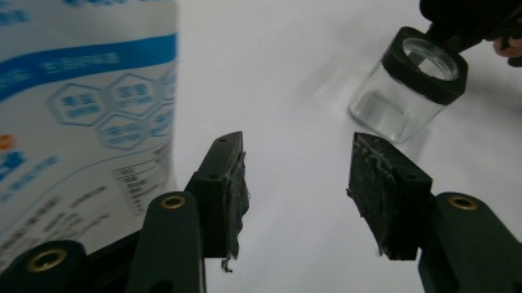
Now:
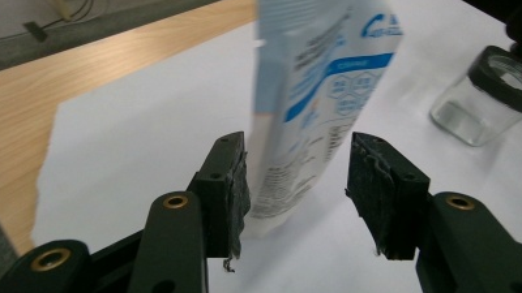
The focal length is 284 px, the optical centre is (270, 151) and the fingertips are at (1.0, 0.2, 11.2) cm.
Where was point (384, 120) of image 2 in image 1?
[301, 119]
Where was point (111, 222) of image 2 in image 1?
out of view
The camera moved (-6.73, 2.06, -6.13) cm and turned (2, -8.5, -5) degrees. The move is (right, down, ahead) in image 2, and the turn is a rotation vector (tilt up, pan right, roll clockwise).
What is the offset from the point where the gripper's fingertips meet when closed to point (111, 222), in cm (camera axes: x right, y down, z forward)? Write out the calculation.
Same point in image 1: out of view, so can't triangulate
Depth ≈ 21.3 cm
Right of the camera = (x − centre x) × depth ÷ focal length = (111 − 270) × 21.3 ÷ 284 = -11.9 cm
Down from the camera = (y − centre y) × depth ÷ focal length = (222 − 151) × 21.3 ÷ 284 = 5.3 cm
Offset = (right, down, depth) − fingertips = (-11.9, 5.3, 21.3) − (1.0, 0.2, 11.2) = (-12.9, 5.1, 10.1) cm
Would closing now pinch that exact spot? no
